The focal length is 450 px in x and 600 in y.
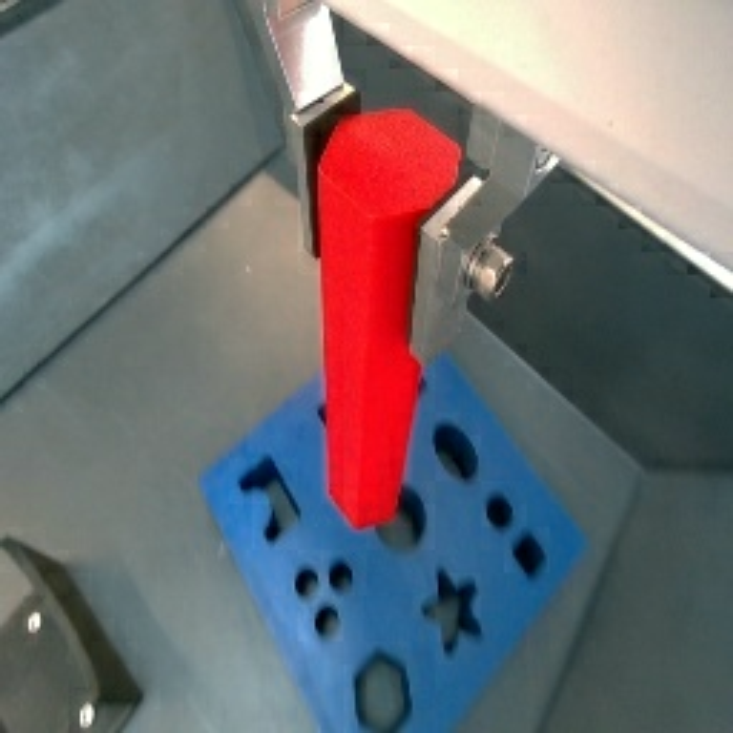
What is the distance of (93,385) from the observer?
45.6 cm

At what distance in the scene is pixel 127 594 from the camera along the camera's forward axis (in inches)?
15.07

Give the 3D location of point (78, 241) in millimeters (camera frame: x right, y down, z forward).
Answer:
(-297, -99, 470)

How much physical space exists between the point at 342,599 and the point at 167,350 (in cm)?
27.5

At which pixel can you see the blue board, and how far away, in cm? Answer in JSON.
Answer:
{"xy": [402, 574], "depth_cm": 34.7}

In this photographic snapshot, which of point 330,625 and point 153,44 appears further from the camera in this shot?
point 153,44

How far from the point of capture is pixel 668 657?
0.326 m

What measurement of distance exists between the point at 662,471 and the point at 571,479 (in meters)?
0.085

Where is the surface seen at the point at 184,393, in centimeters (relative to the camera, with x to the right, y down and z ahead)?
(-17.7, 2.1, 45.5)

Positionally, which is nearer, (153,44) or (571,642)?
(571,642)

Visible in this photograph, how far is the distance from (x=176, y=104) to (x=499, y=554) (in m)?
0.498

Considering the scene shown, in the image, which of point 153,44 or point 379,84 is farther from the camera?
point 153,44

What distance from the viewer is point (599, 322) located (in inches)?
16.23

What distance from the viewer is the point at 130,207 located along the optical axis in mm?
495

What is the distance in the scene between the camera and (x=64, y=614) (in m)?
0.324

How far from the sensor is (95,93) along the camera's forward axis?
473 millimetres

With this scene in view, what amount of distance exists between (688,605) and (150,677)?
16.77 inches

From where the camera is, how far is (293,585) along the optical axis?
34.2cm
